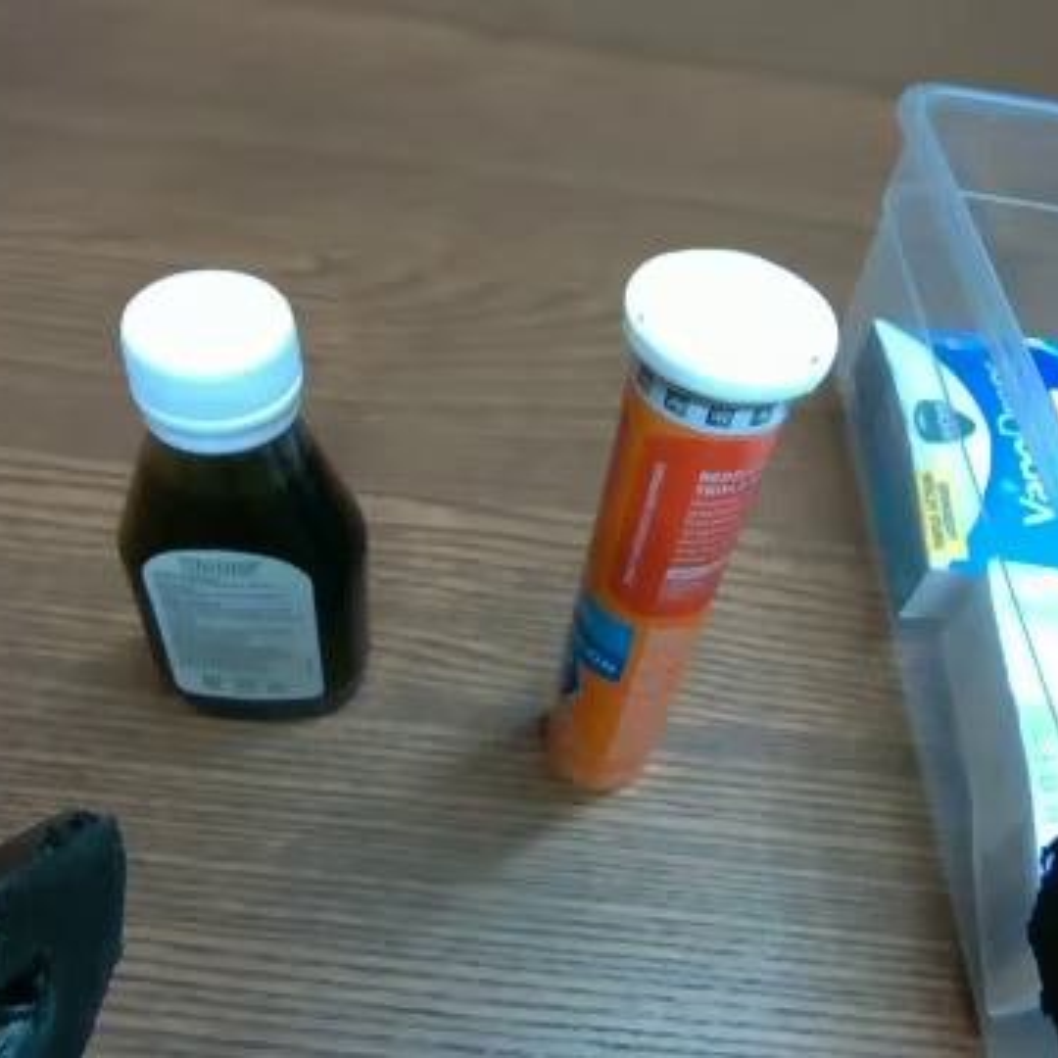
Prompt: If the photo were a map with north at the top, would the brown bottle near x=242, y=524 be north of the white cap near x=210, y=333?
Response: no

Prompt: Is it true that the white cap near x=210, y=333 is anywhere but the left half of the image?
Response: no

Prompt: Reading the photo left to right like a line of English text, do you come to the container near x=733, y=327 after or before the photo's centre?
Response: after

